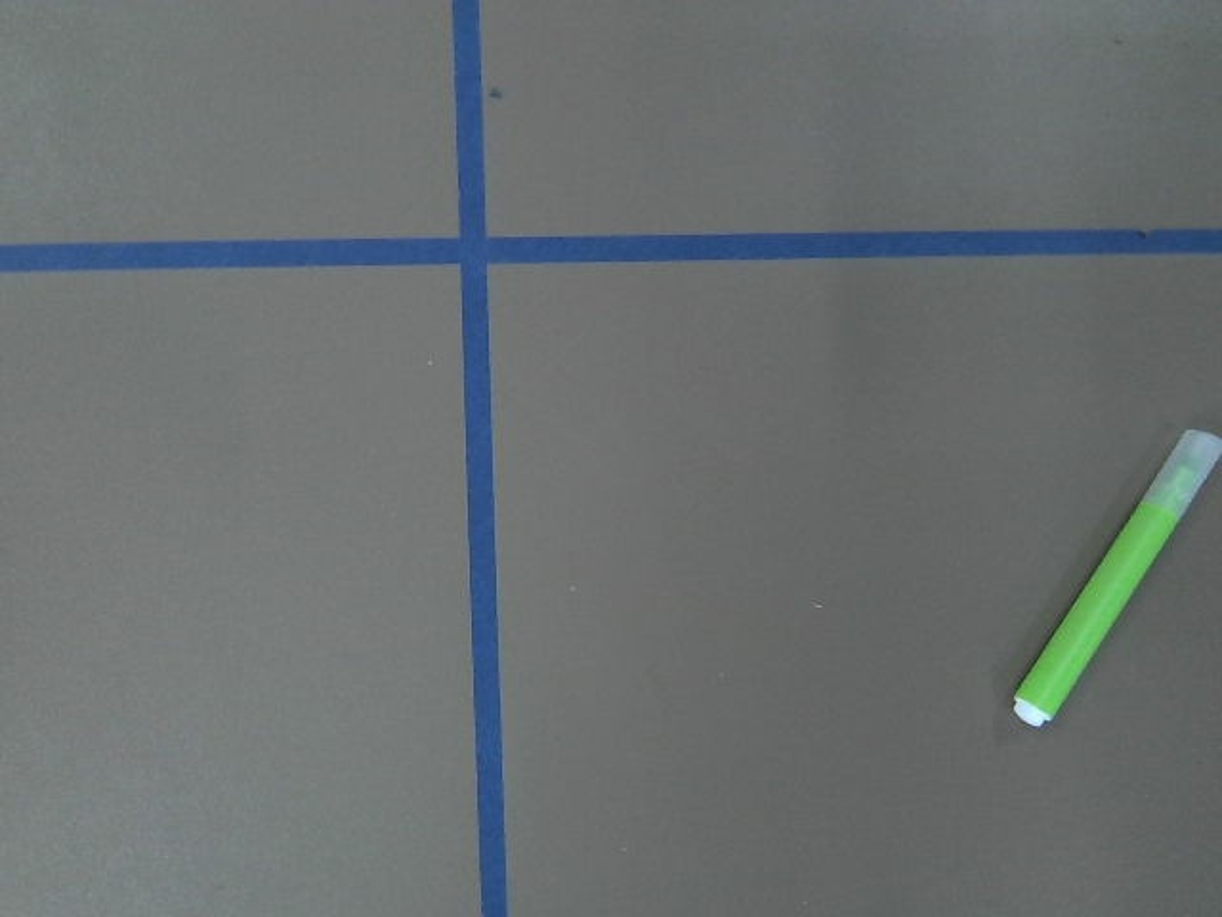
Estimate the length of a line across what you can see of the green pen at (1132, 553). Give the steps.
Physical size ~ 13.5 cm
Opposite edges: (1023, 721), (1210, 434)
Size in pixels = sqrt((1210 - 1023)**2 + (721 - 434)**2) = 343 px
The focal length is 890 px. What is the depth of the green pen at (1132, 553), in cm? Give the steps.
Depth = focal length * physical size / size in pixels = 890 * 13.5 / 343 = 35.0 cm
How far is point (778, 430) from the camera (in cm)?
34.8
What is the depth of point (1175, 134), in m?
0.36
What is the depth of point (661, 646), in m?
0.35
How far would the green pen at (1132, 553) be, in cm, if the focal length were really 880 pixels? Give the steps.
Depth = focal length * physical size / size in pixels = 880 * 13.5 / 343 = 34.6 cm
